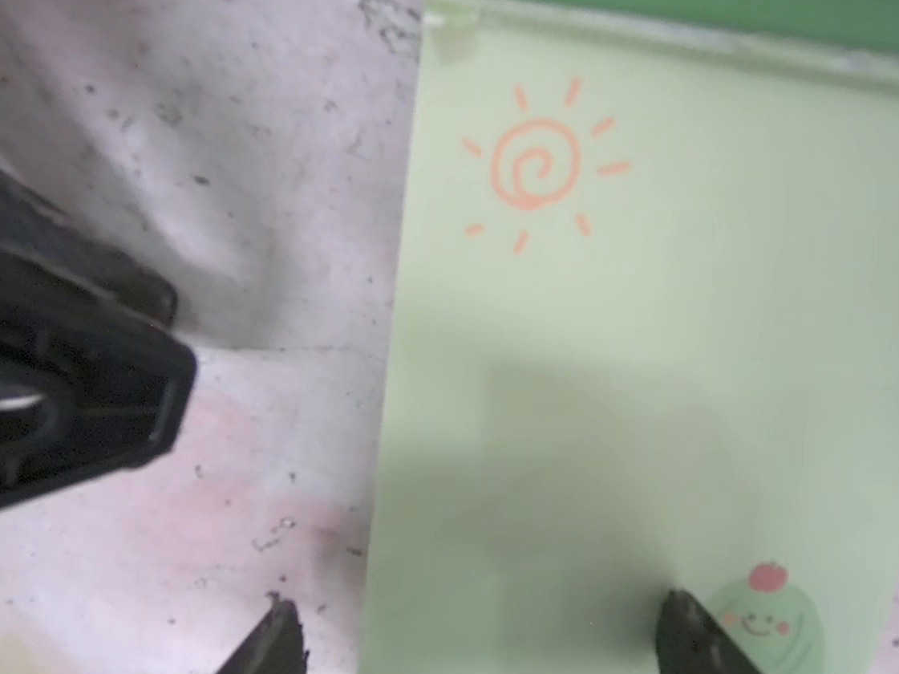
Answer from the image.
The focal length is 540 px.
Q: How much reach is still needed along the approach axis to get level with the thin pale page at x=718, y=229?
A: 11 millimetres
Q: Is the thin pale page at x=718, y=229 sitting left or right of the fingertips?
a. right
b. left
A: a
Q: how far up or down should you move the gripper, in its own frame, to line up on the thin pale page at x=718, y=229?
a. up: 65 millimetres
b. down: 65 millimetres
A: a
